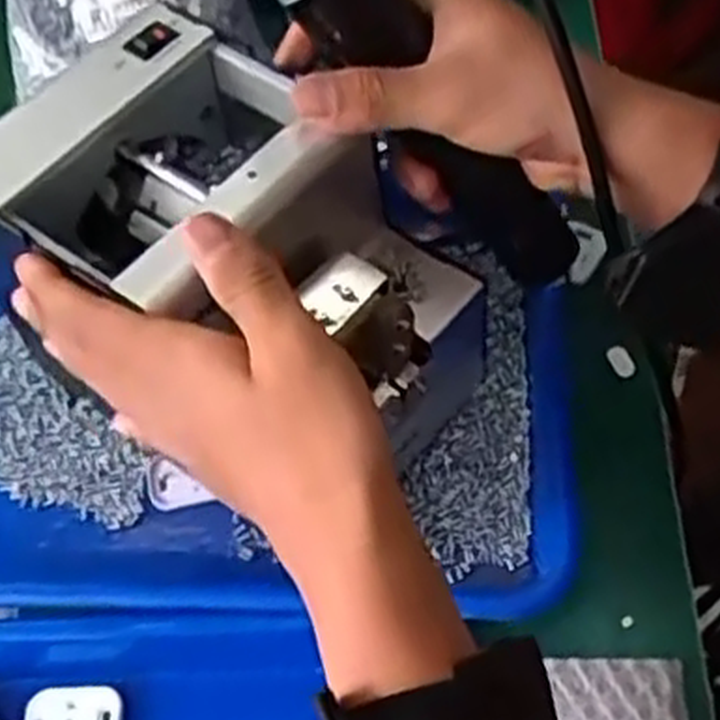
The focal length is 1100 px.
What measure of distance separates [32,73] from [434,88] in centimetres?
26.9

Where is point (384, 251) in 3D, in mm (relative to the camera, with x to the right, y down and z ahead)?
(11, -47, 481)

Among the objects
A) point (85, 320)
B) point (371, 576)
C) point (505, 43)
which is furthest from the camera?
point (505, 43)

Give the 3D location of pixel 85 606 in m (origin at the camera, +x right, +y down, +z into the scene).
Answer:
(-0.114, 0.103, 0.461)

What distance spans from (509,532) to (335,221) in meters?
0.16

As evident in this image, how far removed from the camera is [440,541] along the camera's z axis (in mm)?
489

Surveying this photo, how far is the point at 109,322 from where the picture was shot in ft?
1.25

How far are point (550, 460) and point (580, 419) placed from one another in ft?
0.09

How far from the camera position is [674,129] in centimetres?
42.6

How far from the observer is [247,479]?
0.36 meters

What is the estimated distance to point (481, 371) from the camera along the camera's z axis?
0.53 metres

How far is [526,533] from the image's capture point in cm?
48.7

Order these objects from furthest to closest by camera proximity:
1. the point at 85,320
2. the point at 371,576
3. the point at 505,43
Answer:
the point at 505,43 > the point at 85,320 > the point at 371,576

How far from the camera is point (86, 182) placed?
1.490 feet

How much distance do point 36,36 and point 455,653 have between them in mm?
420

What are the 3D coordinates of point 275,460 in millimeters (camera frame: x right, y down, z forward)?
(-27, 32, 352)

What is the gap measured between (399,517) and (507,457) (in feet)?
0.56

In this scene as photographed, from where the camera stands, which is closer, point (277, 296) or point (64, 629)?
point (277, 296)

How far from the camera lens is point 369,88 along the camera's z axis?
42.5 cm

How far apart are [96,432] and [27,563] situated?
73 mm

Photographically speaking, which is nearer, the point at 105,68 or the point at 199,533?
the point at 105,68

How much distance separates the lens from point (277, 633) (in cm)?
45.4

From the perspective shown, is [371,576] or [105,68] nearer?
[371,576]
